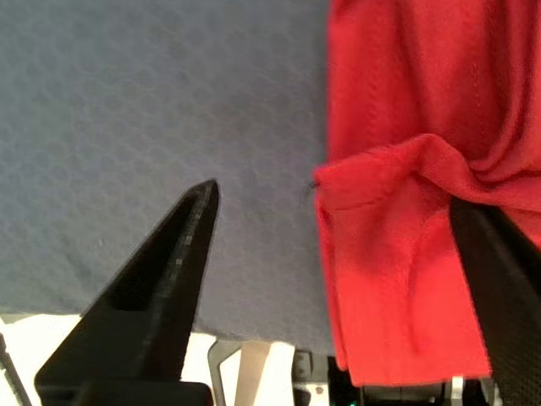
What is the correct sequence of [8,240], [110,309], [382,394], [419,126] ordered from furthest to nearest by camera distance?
[382,394], [8,240], [419,126], [110,309]

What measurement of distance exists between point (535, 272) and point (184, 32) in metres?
0.119

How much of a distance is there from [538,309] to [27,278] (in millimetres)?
203

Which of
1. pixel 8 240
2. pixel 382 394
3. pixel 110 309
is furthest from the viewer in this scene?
pixel 382 394

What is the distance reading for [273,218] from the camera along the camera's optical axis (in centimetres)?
14.6

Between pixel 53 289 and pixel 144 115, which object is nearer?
pixel 144 115

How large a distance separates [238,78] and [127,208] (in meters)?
0.067

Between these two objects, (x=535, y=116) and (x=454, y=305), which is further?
(x=454, y=305)

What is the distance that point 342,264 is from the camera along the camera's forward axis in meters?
0.137

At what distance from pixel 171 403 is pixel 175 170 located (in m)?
0.095

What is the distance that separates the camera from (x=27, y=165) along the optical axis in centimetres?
15.8

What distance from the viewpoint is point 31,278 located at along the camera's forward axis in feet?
0.627

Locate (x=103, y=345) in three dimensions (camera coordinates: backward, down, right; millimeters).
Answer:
(-75, 26, -30)

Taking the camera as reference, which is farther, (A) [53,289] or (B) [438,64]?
(A) [53,289]

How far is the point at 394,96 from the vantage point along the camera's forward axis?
0.115m

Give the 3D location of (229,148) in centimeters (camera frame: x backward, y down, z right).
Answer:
(-13.9, -1.8, -1.4)

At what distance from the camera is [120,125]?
14.4cm

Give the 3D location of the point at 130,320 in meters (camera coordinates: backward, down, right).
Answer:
(-0.080, 0.023, -0.027)

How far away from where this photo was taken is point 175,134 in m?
0.141

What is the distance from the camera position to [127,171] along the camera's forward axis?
0.150 meters

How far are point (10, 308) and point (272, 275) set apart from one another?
15.1cm

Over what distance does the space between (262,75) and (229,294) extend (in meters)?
0.094

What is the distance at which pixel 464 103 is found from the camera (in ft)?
0.359
